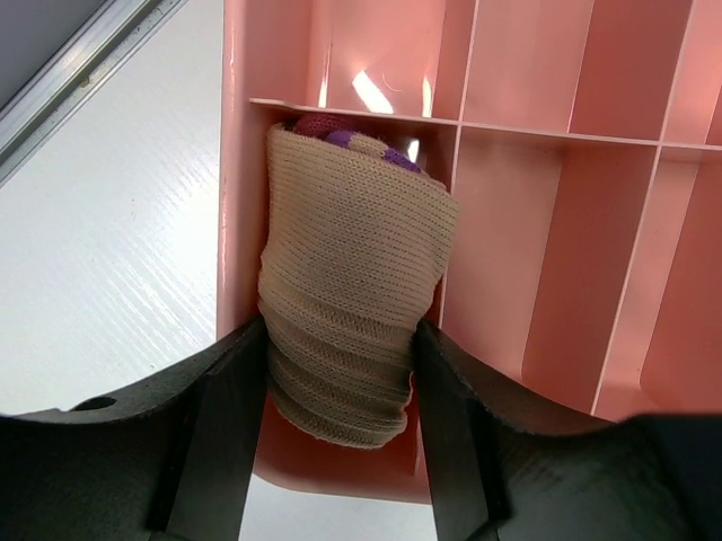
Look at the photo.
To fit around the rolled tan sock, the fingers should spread 2.1 inches.
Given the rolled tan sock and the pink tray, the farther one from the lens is the pink tray.
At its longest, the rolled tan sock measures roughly 3.7 inches.
